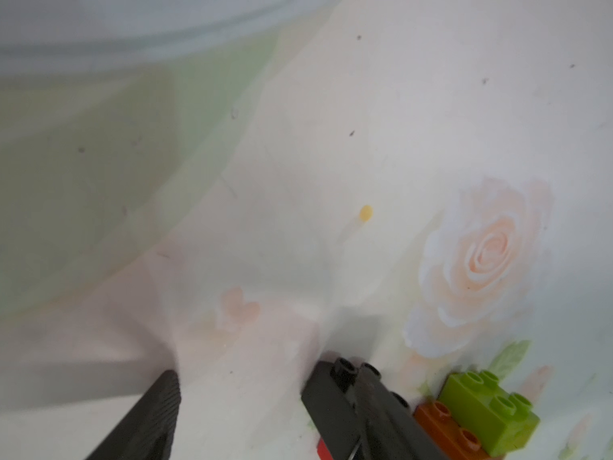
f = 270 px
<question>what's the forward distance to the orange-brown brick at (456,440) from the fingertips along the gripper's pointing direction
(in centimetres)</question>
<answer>2.0 centimetres</answer>
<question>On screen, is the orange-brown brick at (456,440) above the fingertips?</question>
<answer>no</answer>
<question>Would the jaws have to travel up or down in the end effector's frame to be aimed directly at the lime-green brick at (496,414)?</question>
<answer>down</answer>
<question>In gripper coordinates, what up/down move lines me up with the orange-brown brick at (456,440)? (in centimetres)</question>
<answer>7.0 centimetres down</answer>
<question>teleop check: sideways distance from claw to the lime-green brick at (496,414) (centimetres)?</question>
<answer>11.8 centimetres to the right</answer>
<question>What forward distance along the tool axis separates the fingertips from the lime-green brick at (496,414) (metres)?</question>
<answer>0.023 metres</answer>
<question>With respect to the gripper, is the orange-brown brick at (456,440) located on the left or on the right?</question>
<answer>right</answer>
